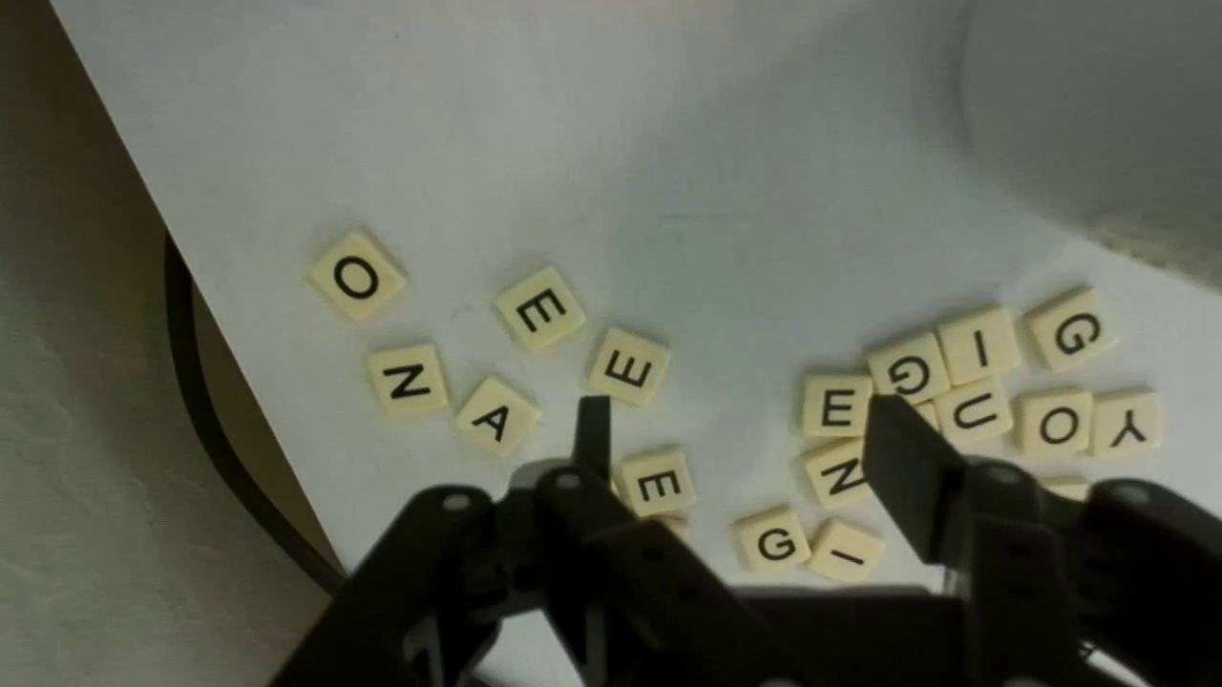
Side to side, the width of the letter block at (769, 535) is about 1.9 cm.
